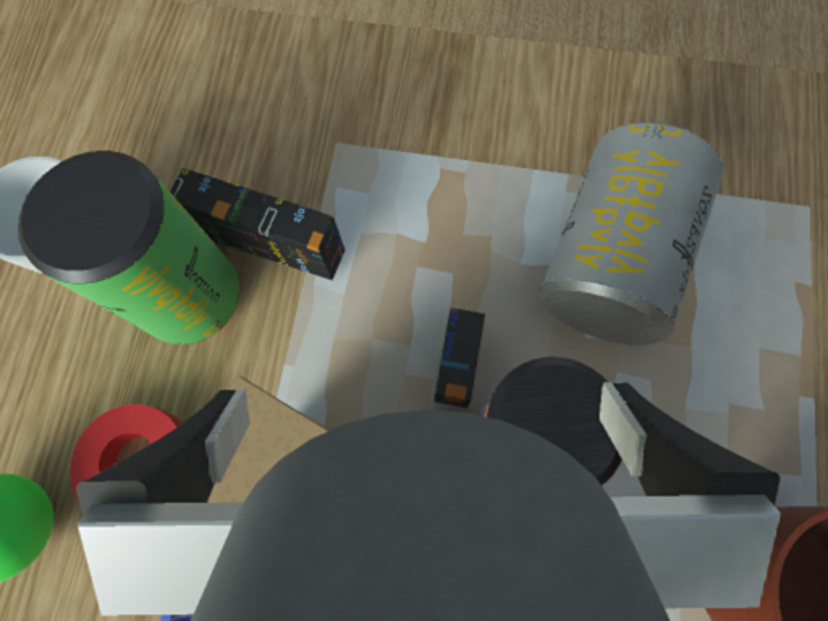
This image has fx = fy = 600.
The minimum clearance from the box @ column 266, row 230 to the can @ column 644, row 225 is 12.4cm.
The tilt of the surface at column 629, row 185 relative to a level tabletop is 24°.
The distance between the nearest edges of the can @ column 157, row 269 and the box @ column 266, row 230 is 0.6cm.
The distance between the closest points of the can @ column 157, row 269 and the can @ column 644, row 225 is 18.4cm.
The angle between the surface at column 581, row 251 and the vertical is 45°.
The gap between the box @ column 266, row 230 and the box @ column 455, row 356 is 7.9cm.
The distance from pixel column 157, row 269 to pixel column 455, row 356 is 16.0cm.
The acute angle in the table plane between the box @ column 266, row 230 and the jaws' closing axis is 20°.
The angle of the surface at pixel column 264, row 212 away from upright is 90°.
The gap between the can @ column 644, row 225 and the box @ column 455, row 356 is 3.4cm.
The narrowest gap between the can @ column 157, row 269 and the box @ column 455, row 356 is 13.3cm.
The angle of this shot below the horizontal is 73°.
